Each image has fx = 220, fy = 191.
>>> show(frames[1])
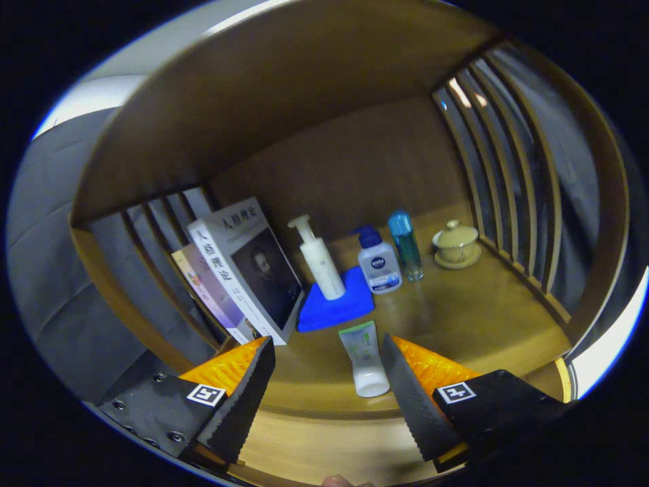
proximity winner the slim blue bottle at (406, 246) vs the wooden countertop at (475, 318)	the wooden countertop
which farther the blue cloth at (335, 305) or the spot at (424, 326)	the blue cloth at (335, 305)
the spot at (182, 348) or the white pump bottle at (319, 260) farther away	the spot at (182, 348)
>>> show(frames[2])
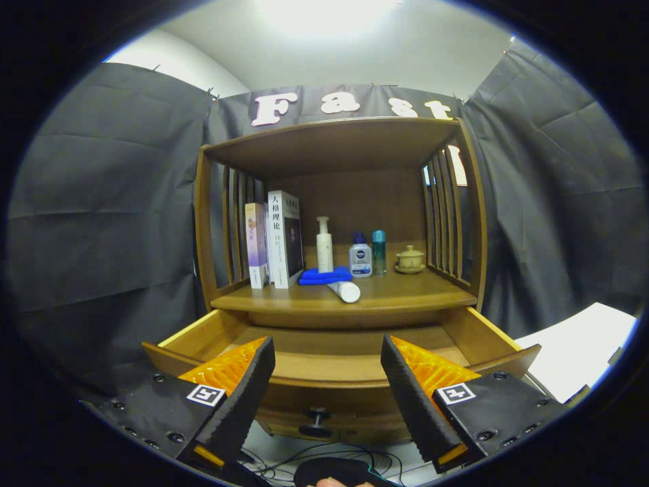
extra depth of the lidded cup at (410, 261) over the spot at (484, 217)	0.283 metres
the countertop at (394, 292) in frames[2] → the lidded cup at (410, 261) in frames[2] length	0.184 metres
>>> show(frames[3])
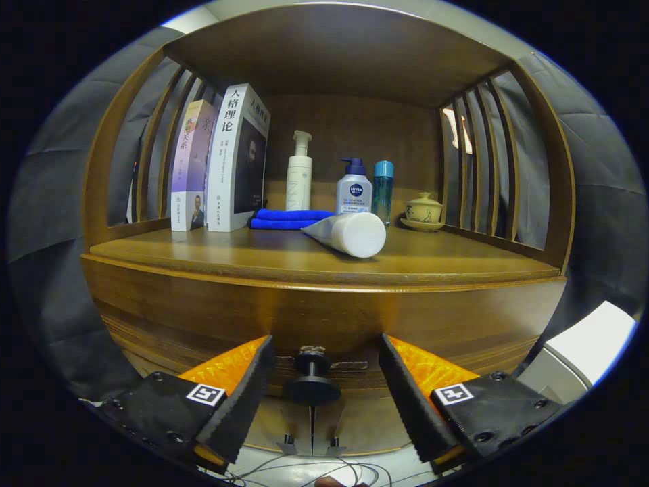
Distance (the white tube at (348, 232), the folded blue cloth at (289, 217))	0.183 metres
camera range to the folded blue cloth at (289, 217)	0.329 metres
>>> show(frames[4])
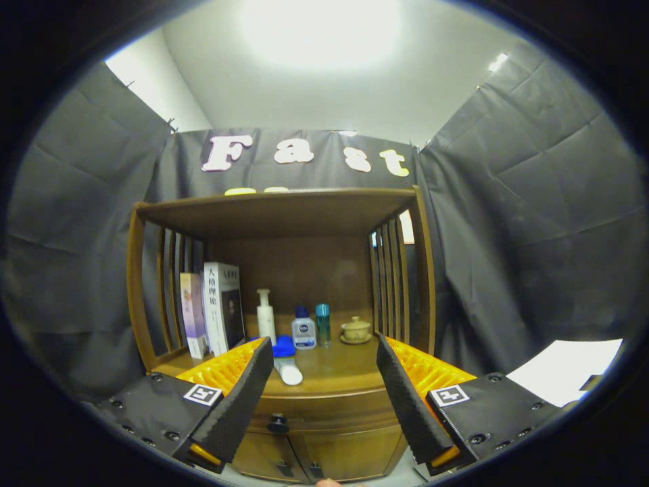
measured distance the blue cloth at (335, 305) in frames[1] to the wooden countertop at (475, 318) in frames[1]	0.227 metres
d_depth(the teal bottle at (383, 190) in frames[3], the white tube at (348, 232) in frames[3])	0.224 metres
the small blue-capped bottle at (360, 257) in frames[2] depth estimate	0.600 metres
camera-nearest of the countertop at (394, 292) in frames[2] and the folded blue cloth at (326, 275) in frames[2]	the countertop
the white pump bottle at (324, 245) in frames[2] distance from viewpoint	0.630 metres
